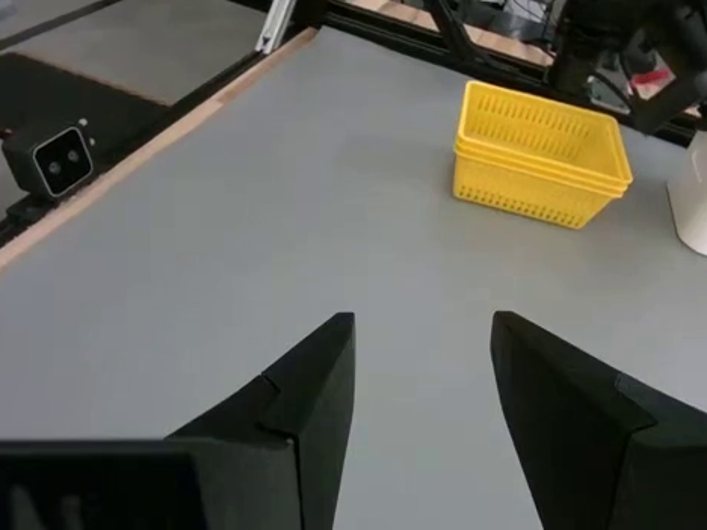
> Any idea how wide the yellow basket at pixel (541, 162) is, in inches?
My estimate is 5.7 inches.
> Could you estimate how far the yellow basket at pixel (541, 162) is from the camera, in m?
Somewhere near 0.407 metres.
